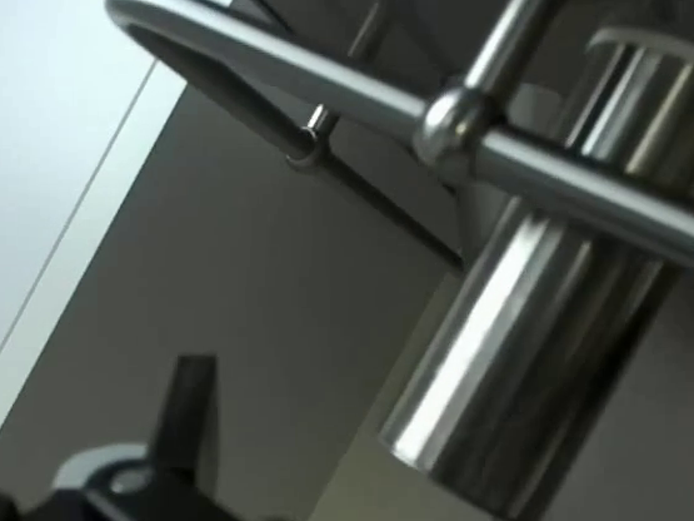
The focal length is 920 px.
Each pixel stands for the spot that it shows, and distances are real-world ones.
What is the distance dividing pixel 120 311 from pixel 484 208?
197 millimetres

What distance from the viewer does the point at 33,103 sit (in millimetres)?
392

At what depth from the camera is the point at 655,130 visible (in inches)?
5.74

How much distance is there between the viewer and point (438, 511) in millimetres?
648

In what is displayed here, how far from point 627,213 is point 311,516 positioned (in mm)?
575

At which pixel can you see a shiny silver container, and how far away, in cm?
(522, 378), 14.5 cm

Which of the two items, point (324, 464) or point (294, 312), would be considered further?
point (324, 464)

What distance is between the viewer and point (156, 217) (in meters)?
0.38

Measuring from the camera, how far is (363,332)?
0.59 m

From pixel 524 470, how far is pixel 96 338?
0.27m

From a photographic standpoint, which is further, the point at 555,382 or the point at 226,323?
the point at 226,323

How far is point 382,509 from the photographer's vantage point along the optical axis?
26.03 inches

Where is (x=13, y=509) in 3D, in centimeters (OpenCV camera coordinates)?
(-4.0, 3.0, 10.6)

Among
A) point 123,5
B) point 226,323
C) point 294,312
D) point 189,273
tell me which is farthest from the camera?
point 294,312

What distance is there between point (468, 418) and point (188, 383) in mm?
44

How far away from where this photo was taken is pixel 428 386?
0.496 feet

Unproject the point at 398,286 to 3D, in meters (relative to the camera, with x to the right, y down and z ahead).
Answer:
(0.032, 0.017, 0.596)

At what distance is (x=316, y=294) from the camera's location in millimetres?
516
